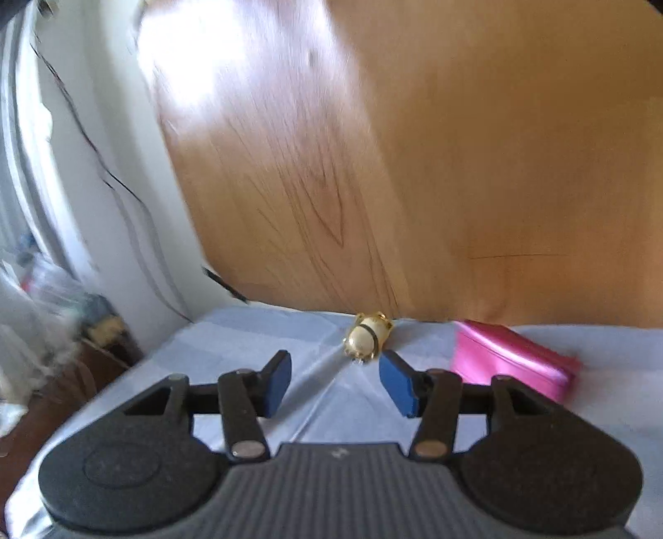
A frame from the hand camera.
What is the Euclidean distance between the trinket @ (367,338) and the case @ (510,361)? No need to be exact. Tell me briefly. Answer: The actual distance between the trinket @ (367,338) and the case @ (510,361) is close to 14 centimeters.
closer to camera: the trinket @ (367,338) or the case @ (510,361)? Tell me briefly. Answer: Comparing the trinket @ (367,338) with the case @ (510,361), the nearer to the camera is the case.
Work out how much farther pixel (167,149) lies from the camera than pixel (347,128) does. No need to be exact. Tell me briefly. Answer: The depth of pixel (167,149) exceeds that of pixel (347,128) by 16 centimeters.
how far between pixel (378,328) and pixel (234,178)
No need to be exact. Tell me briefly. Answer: Taking depth into account, pixel (378,328) and pixel (234,178) are 24 centimeters apart.
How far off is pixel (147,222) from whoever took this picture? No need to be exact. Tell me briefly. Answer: Along the camera's viewing axis, pixel (147,222) is 55 centimeters out.
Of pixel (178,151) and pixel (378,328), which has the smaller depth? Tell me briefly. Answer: Out of pixel (178,151) and pixel (378,328), closest to the camera is pixel (378,328).
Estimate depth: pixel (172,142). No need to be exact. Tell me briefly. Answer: Along the camera's viewing axis, pixel (172,142) is 38 centimeters out.
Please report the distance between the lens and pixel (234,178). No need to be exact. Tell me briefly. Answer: Pixel (234,178) appears at a camera distance of 34 centimeters.
